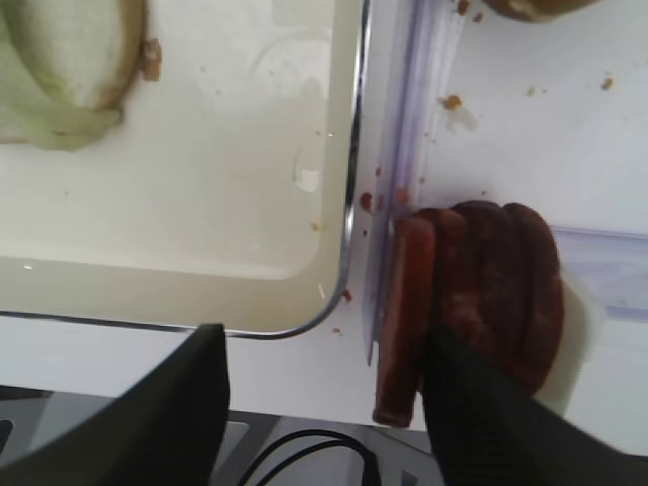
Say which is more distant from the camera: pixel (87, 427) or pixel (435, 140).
Pixel (435, 140)
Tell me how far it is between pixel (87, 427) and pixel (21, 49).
4.6 inches
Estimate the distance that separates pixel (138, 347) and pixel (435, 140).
6.0 inches
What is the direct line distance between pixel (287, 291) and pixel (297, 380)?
2.0 inches
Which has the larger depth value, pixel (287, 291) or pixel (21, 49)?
Pixel (287, 291)
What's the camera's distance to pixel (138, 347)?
8.5 inches
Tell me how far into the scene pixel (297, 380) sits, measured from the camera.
8.6 inches
